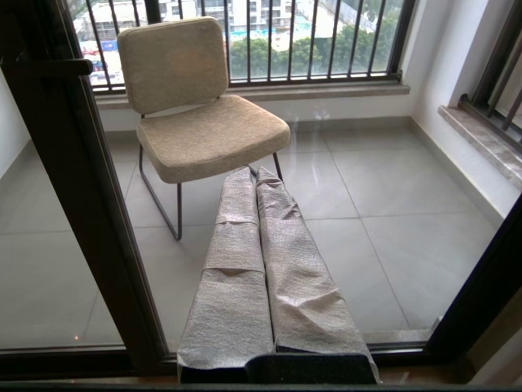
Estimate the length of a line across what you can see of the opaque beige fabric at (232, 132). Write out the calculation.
Actual size ≈ 62.2 cm
Opposite edges: (148, 155), (281, 119)
Size in pixels = √((281 − 148)² + (155 − 119)²) = 138 px
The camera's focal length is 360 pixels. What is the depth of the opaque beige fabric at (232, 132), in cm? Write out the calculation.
Distance from the camera = focal length × actual size ÷ size in pixels = 360 × 62.2 ÷ 138 = 162.3 cm
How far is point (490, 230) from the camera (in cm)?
158.5
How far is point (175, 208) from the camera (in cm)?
181.6
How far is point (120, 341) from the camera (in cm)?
129.6
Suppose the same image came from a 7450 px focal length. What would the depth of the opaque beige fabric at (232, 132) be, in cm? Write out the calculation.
Distance from the camera = focal length × actual size ÷ size in pixels = 7450 × 62.2 ÷ 138 = 3357.9 cm
